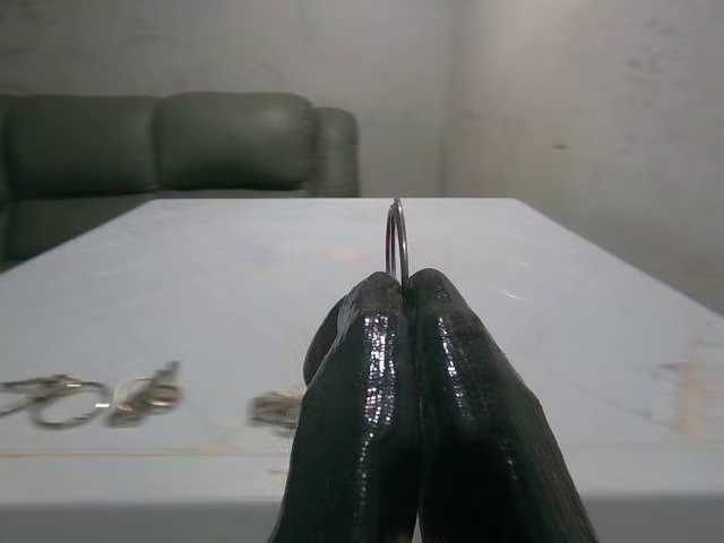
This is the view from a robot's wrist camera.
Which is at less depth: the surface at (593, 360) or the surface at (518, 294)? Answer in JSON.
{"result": "surface at (593, 360)"}
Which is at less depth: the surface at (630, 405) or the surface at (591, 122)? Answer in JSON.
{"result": "surface at (630, 405)"}
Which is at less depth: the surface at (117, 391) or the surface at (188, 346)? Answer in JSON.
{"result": "surface at (117, 391)"}
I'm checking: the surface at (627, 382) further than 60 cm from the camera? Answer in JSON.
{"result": false}
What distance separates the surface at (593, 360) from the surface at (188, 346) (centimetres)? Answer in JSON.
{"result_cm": 32.2}
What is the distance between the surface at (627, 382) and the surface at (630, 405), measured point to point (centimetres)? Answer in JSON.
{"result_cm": 3.0}
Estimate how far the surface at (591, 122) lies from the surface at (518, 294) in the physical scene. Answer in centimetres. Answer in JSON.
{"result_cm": 54.5}
